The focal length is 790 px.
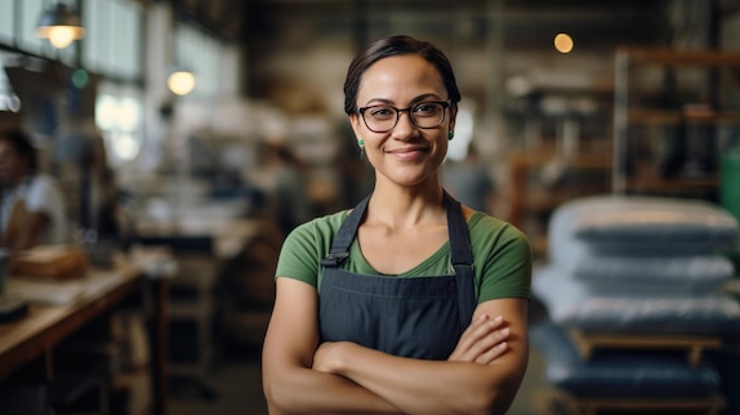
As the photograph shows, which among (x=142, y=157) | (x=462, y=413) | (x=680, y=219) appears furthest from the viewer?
(x=142, y=157)

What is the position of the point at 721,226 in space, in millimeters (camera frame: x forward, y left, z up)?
(3361, -1498, -80)

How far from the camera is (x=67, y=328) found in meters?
2.77

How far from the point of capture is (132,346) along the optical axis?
532cm

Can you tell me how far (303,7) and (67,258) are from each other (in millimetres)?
11010

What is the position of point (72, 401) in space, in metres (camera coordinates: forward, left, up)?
(2.73, 1.02, -0.67)

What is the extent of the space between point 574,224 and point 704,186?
7.08 ft

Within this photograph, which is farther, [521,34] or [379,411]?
[521,34]

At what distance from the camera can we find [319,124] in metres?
11.9

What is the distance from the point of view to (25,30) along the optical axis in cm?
544

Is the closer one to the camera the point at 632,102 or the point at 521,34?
the point at 632,102

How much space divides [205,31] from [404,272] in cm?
1023

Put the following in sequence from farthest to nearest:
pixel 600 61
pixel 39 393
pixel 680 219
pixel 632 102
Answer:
1. pixel 600 61
2. pixel 632 102
3. pixel 680 219
4. pixel 39 393

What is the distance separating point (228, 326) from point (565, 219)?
327 centimetres

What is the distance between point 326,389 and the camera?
1383 mm

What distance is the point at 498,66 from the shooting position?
13.5 m

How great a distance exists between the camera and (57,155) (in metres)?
4.81

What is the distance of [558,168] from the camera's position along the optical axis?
8.02 metres

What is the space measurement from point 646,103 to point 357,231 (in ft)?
37.6

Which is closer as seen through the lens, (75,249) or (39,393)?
(39,393)

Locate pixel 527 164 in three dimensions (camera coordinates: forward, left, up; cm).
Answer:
(793, -159, 43)

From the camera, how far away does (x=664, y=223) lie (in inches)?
133

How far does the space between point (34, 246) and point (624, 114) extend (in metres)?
3.38
